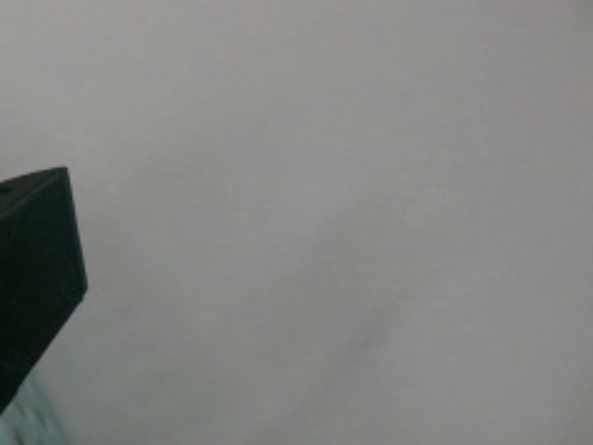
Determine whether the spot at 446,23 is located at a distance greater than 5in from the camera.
yes
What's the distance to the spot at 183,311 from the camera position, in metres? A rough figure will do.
roughly 0.21m
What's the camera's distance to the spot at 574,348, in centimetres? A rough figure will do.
roughly 20cm
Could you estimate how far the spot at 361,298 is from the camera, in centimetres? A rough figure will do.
roughly 21cm
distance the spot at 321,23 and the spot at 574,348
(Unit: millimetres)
roughly 202mm
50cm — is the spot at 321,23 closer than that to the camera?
yes
